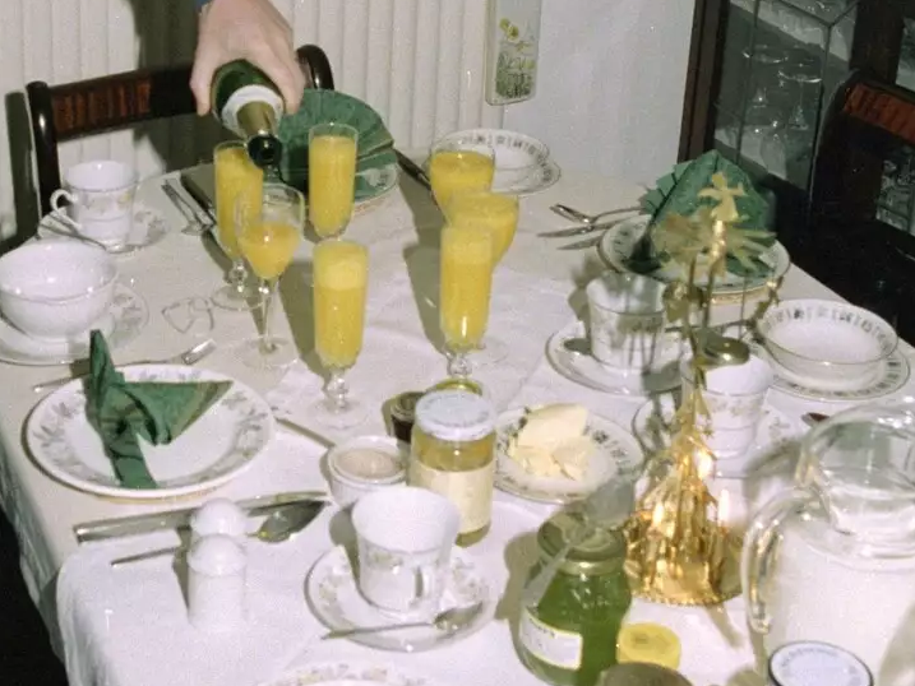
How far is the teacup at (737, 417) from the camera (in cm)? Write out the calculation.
Edge pixels: (736, 362), (736, 468)
Physical span: about 10.0 cm
Span in the image = 468 - 362 = 106 px
Focal length: about 1680 px
Distance from the camera = focal length * physical span / span in the image = 1680 * 10.0 / 106 = 158.5 cm
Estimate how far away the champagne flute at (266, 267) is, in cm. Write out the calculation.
Edge pixels: (269, 184), (269, 370)
Physical span: about 20.0 cm
Span in the image = 370 - 184 = 186 px
Distance from the camera = focal length * physical span / span in the image = 1680 * 20.0 / 186 = 180.6 cm
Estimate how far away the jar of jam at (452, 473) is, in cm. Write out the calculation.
Edge pixels: (471, 388), (459, 543)
Physical span: about 13.7 cm
Span in the image = sqrt((471 - 459)^2 + (543 - 388)^2) = 155 px
Distance from the camera = focal length * physical span / span in the image = 1680 * 13.7 / 155 = 148.5 cm
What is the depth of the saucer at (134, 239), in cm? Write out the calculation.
Edge pixels: (36, 233), (166, 228)
Physical span: about 16.2 cm
Span in the image = sqrt((166 - 36)^2 + (233 - 228)^2) = 130 px
Distance from the camera = focal length * physical span / span in the image = 1680 * 16.2 / 130 = 209.4 cm
